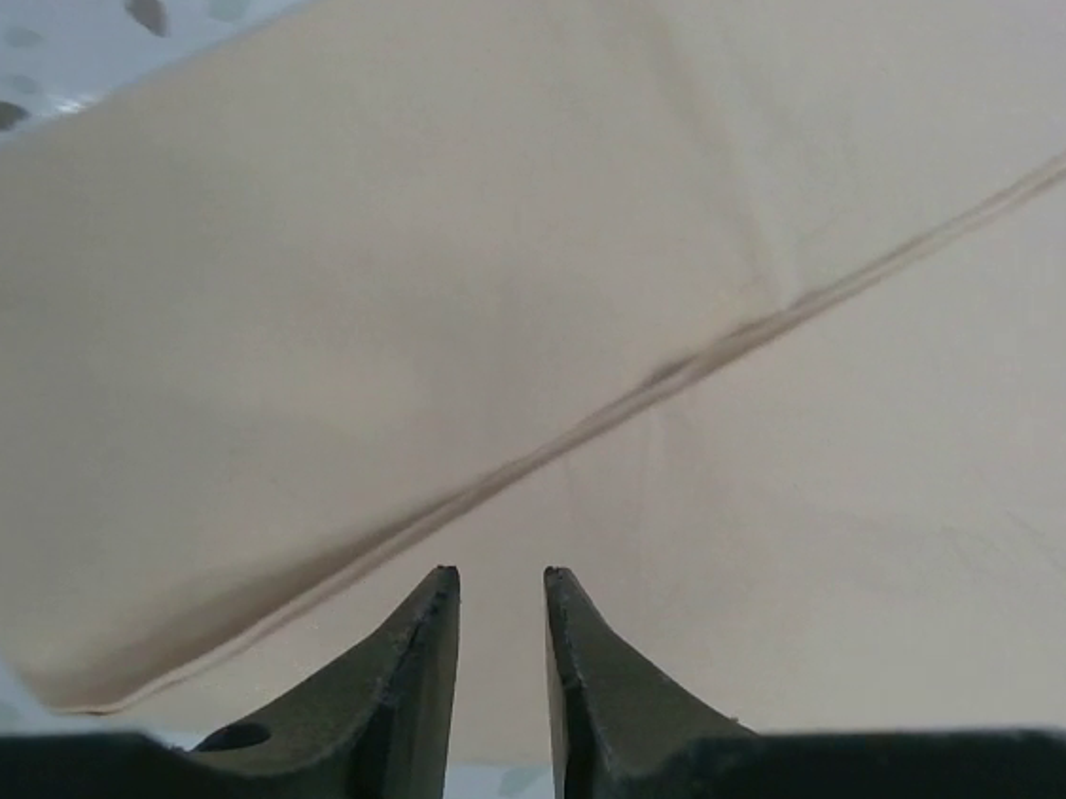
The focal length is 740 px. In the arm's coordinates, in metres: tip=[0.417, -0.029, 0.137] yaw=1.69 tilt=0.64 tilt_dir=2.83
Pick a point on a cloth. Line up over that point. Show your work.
Cloth: at (497, 277)
Spot straight below the gripper: (414, 437)
Error right in the image ≈ 0.030 m
Error up in the image ≈ 0.054 m
Image right, in the arm's axes = (cos(yaw), sin(yaw)) = (cos(1.69), sin(1.69)) = (-0.119, 0.993)
Image up, in the arm's axes = (-sin(yaw), cos(yaw)) = (-0.993, -0.119)
Move = error right × image right + error up × image up = 0.030 × (-0.119, 0.993) + 0.054 × (-0.993, -0.119) = (-0.057, 0.023) m
Goal = tip + move = (0.417, -0.029) + (-0.057, 0.023) = (0.360, -0.006) m
Distance to move = √((-0.057)² + 0.023²) = 0.061 m
Already lined up (within 0.02 m)? 0.061 ≥ 0.02, so no
